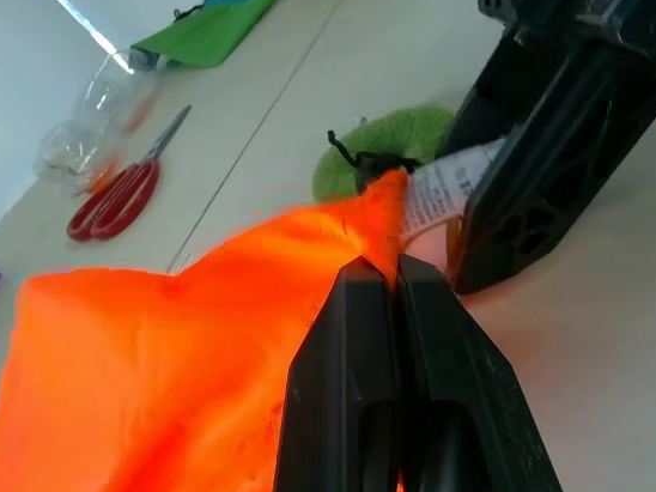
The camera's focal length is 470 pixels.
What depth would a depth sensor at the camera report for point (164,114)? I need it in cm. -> 50 cm.
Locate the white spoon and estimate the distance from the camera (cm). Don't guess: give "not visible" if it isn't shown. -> not visible
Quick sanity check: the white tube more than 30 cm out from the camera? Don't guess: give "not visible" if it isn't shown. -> Nope.
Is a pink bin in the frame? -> Nope.
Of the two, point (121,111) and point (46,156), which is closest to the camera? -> Point (46,156).
